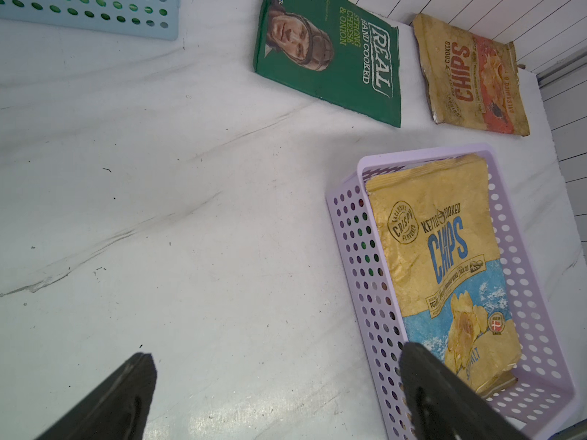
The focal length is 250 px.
Q: how much further does the gripper need to advance to be level with the green bag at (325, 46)
a: 1255 mm
b: 2252 mm
c: 700 mm
d: 390 mm
A: d
Q: What left-right and up-down translation of the end effector aligns it with the green bag, leaving depth alone?
a: left: 102 mm and up: 141 mm
b: right: 102 mm and up: 141 mm
c: left: 102 mm and down: 141 mm
d: right: 102 mm and down: 141 mm
A: b
